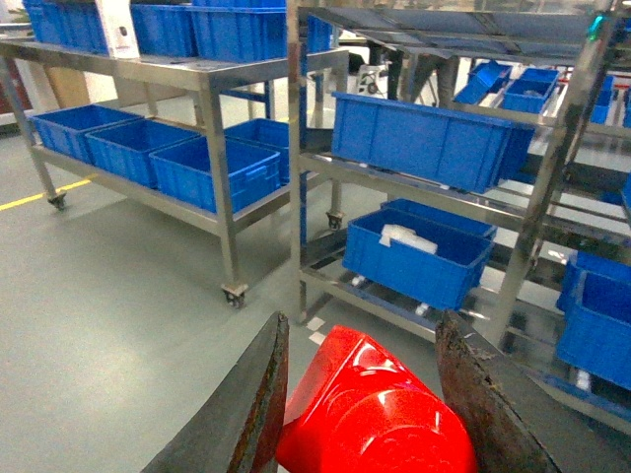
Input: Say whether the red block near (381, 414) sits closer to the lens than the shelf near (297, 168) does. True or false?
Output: True.
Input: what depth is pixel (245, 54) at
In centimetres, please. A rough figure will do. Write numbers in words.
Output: One hundred thirty-six centimetres.
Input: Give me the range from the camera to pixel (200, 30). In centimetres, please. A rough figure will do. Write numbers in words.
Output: One hundred forty-three centimetres.
